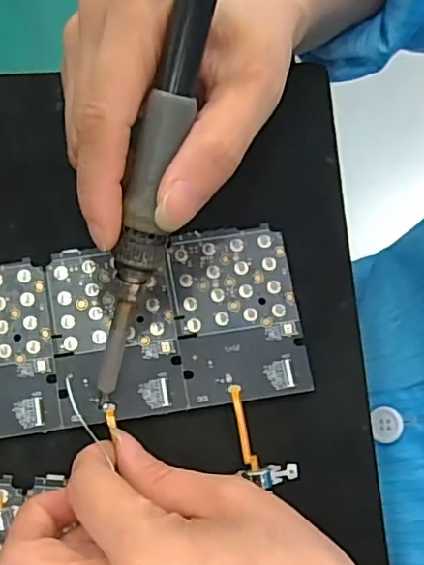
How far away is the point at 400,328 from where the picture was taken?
350mm

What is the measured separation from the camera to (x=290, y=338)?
26.4 cm

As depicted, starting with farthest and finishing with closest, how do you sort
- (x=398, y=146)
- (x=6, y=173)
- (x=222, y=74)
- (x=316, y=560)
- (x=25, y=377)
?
(x=398, y=146) → (x=6, y=173) → (x=25, y=377) → (x=222, y=74) → (x=316, y=560)

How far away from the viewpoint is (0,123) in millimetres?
281

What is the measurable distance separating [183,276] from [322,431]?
0.094 m

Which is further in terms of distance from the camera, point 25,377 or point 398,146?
point 398,146

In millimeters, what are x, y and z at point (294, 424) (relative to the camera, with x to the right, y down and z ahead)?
(36, 65, 258)

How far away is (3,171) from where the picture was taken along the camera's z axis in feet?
0.904

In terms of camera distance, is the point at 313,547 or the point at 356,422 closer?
the point at 313,547

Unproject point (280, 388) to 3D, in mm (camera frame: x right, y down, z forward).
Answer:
(29, 48, 256)

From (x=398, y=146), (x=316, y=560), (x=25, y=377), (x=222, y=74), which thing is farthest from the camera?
(x=398, y=146)

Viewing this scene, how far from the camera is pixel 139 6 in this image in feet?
0.620

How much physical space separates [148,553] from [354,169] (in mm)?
1127

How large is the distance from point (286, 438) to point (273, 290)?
0.220ft

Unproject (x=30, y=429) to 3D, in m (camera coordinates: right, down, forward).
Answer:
(-0.079, 0.064, 0.234)

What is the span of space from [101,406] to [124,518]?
0.077 meters

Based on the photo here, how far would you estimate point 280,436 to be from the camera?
0.834 ft

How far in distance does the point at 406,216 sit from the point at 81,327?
1.050 m

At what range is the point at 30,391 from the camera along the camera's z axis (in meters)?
0.239

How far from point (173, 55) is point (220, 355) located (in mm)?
123

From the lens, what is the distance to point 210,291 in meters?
0.265

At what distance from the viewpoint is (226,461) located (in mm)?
246

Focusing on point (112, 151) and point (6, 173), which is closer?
point (112, 151)
